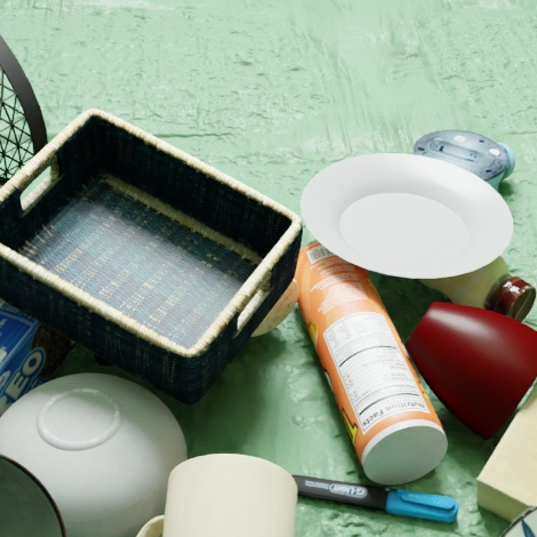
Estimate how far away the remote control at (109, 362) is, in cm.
82.8
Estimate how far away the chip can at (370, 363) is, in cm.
79.3
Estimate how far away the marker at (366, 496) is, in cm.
72.6
